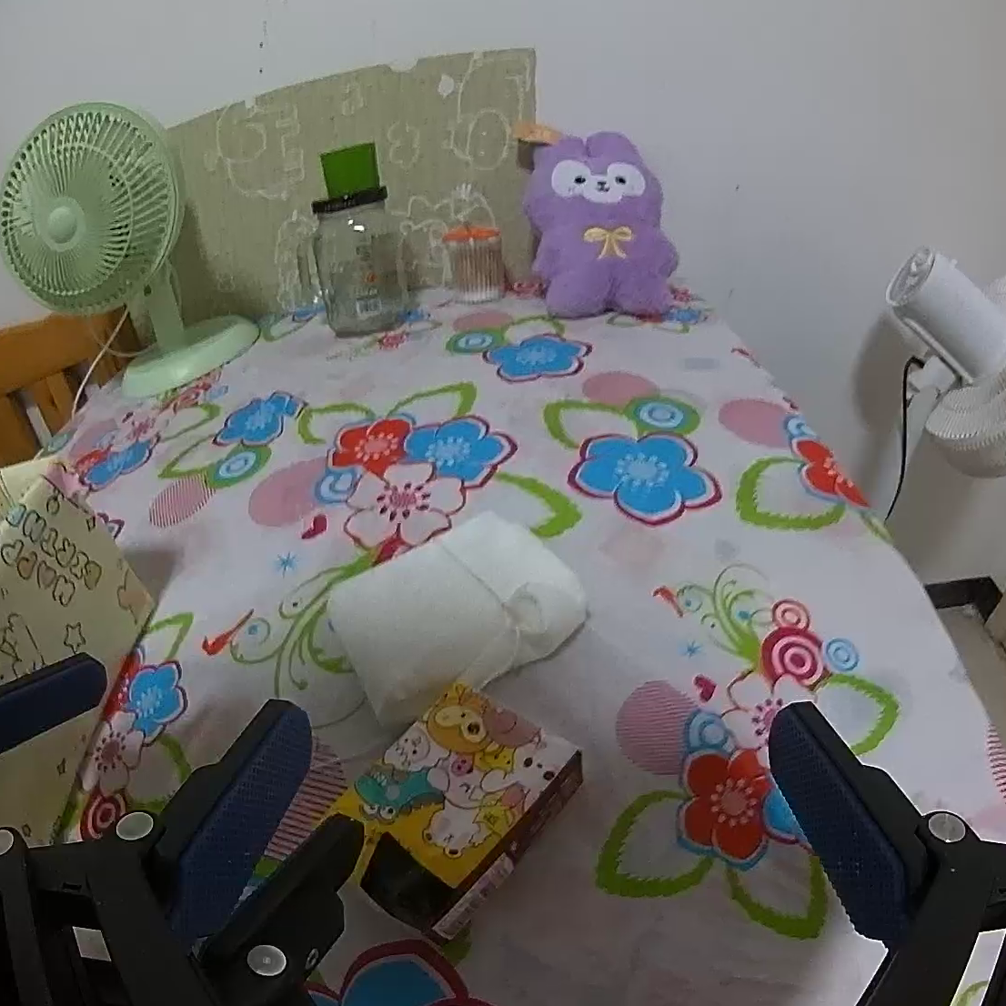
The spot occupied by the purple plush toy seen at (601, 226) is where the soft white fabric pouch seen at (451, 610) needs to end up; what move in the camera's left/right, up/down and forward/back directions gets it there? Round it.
right by 3 in, up by 12 in, forward by 10 in
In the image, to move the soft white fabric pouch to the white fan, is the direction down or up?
up
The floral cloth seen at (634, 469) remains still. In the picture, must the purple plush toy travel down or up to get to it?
down
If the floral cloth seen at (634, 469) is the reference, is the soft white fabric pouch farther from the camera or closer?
closer
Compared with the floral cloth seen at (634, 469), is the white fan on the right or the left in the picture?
right
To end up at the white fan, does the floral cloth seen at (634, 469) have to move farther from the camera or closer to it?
farther
